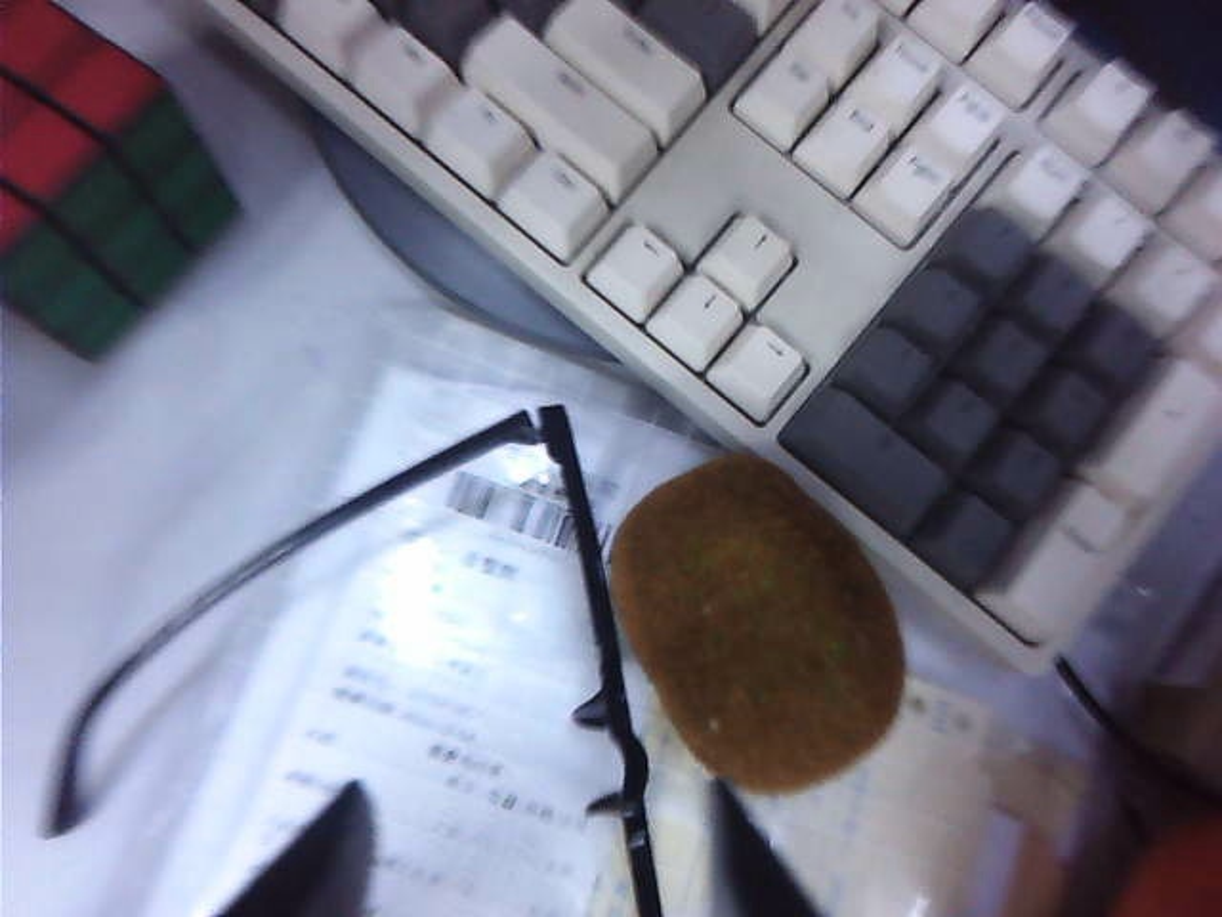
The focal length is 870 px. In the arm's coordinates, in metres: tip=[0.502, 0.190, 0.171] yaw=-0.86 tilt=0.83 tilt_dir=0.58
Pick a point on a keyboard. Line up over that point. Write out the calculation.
Keyboard: at (862, 230)
Where the gripper would land: (520, 737)
Error right in the image ≈ 0.077 m
Error up in the image ≈ 0.122 m
Image right, in the arm's axes = (cos(yaw), sin(yaw)) = (cos(-0.86), sin(-0.86)) = (0.652, -0.758)
Image up, in the arm's axes = (-sin(yaw), cos(yaw)) = (0.758, 0.652)
Move = error right × image right + error up × image up = 0.077 × (0.652, -0.758) + 0.122 × (0.758, 0.652) = (0.143, 0.021) m
New position = tip + move = (0.502, 0.190) + (0.143, 0.021) = (0.645, 0.211) m
Length of the move = √(0.143² + 0.021²) = 0.145 m
Already lined up (within 0.02 m)? 0.145 ≥ 0.02, so no
